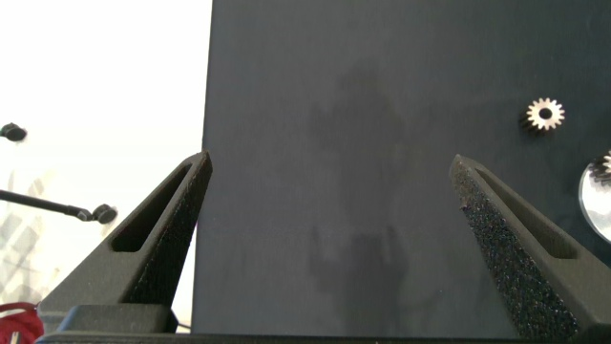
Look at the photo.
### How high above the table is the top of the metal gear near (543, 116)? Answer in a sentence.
Measured up from the table, the highest point of the metal gear near (543, 116) is at 1.1 in.

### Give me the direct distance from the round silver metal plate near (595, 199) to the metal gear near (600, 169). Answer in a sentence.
A straight line from the round silver metal plate near (595, 199) to the metal gear near (600, 169) would be 1.5 in long.

